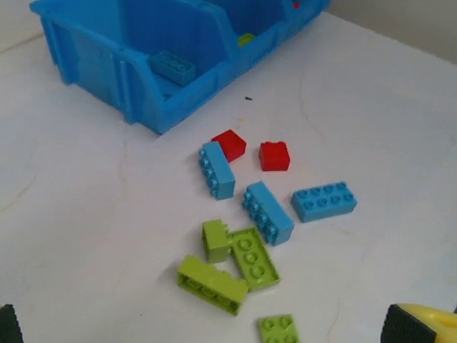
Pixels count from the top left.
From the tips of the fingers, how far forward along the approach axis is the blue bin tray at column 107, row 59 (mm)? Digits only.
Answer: 402
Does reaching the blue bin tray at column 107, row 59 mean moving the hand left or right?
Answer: left
